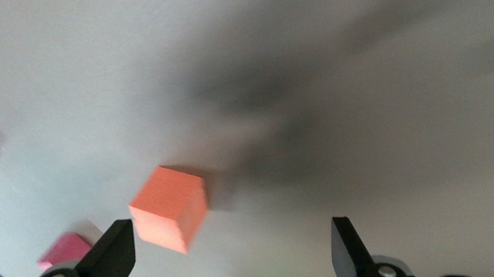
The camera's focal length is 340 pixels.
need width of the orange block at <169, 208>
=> 83 mm
